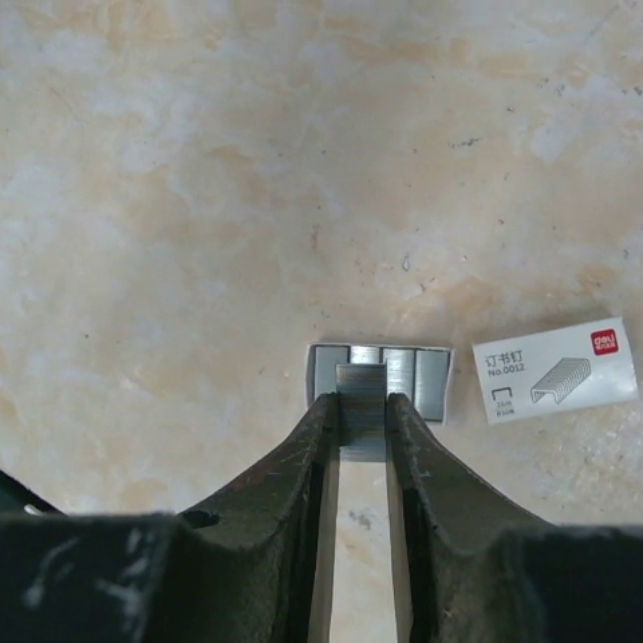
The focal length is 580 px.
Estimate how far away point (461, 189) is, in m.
0.23
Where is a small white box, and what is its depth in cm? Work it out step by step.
Position in the image: (555, 371)
Edges: (481, 386), (630, 357)
Apparent span = sqrt((630 - 481)**2 + (386 - 357)**2) = 152 px
Real span ~ 5.3 cm
Distance from the camera = focal length * real span / apparent span = 580 * 5.3 / 152 = 20.2 cm
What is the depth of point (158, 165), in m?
0.25
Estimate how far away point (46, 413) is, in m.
0.26
